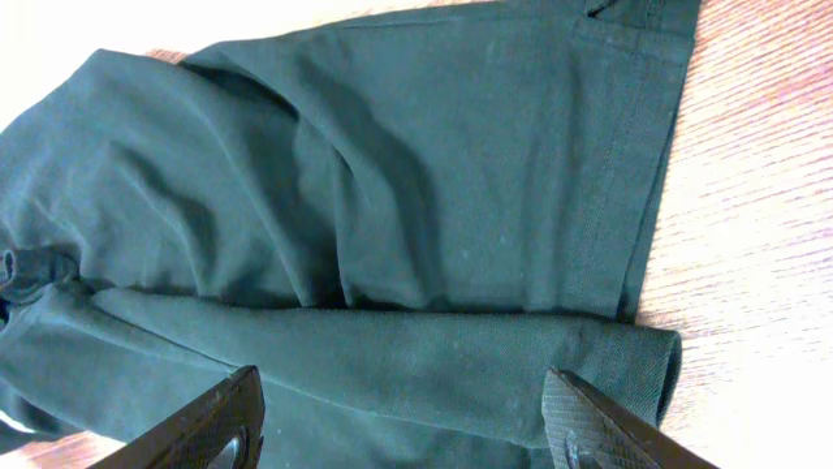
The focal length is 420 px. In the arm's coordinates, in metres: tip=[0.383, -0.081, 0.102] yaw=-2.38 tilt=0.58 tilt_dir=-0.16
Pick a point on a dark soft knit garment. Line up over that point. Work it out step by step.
Dark soft knit garment: pixel (340, 206)
Going straight down, the gripper lands at: (498, 313)
Gap right in the image ≈ -0.088 m
Gap up in the image ≈ 0.052 m
Image right, in the arm's axes = (cos(yaw), sin(yaw)) = (cos(-2.38), sin(-2.38)) = (-0.724, -0.690)
Image up, in the arm's axes = (-sin(yaw), cos(yaw)) = (0.690, -0.724)
Move = gap right × image right + gap up × image up = -0.088 × (-0.724, -0.690) + 0.052 × (0.690, -0.724) = (0.100, 0.023) m
New position = tip + move = (0.383, -0.081) + (0.100, 0.023) = (0.483, -0.058) m
Distance to move = √(0.100² + 0.023²) = 0.103 m
Already lined up (within 0.02 m)? 0.103 ≥ 0.02, so no
